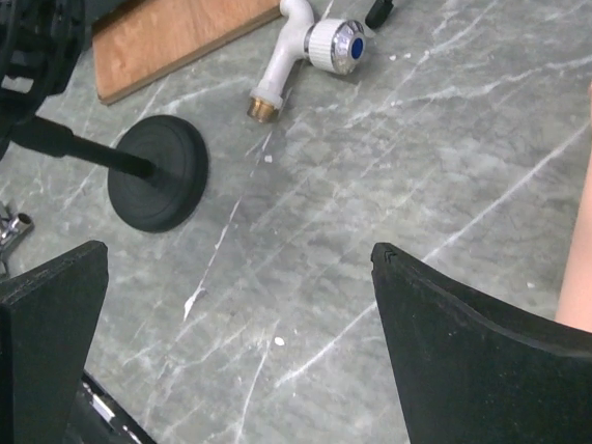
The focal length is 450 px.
<question>For the wooden plank at (215, 0), what's the left/right correction for the gripper (cm)? Leave out the unit. Positive means left.</question>
<answer>+3.2</answer>
<question>If the gripper moves 20 centimeters in the direction it points, is it still short of the wooden plank at (215, 0), or not?</question>
<answer>yes</answer>
